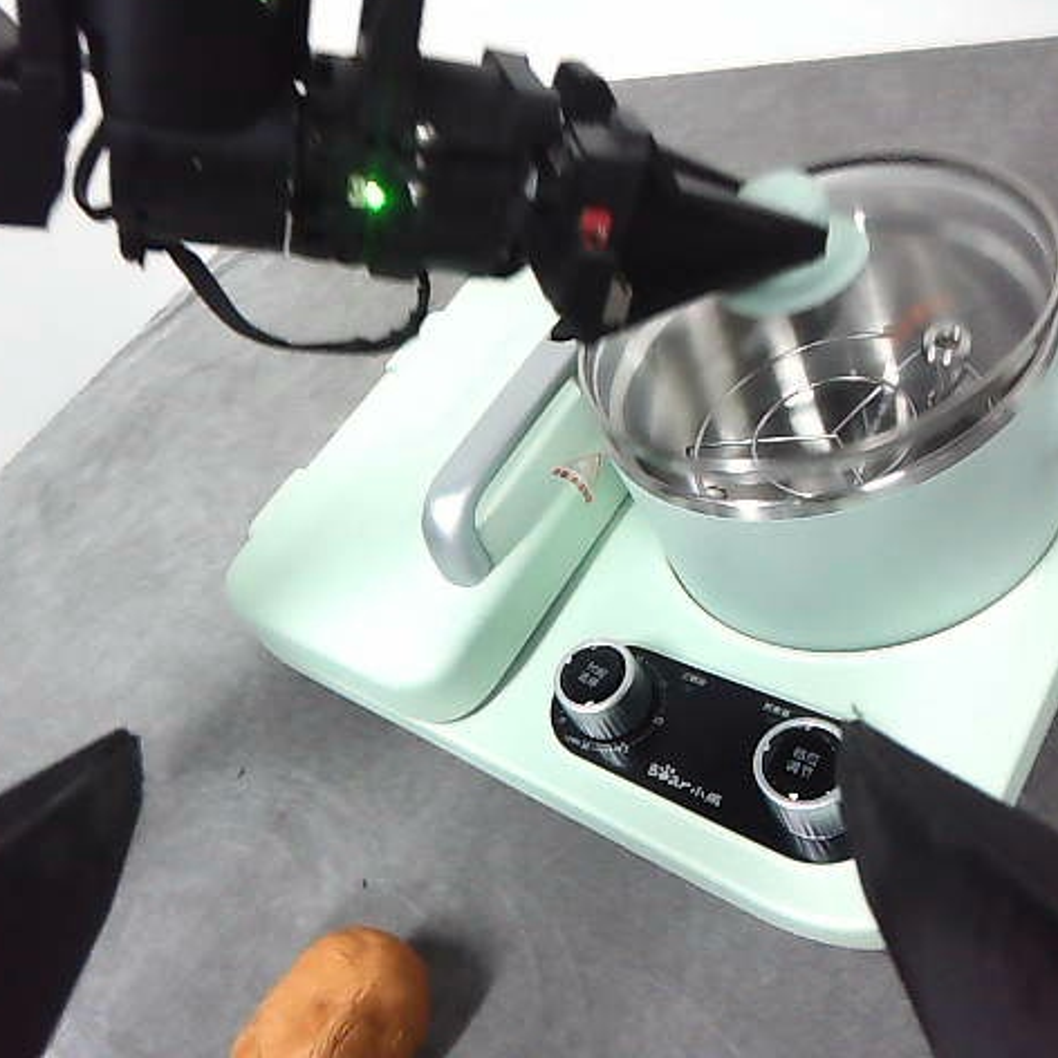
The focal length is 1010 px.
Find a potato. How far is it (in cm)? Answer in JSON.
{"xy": [339, 996], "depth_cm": 37.1}
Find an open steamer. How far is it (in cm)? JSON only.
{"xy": [875, 545], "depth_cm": 31.7}
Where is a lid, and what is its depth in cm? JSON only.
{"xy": [951, 227], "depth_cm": 34.9}
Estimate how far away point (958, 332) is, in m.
0.342
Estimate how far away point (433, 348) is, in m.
0.544
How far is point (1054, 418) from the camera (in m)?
0.313
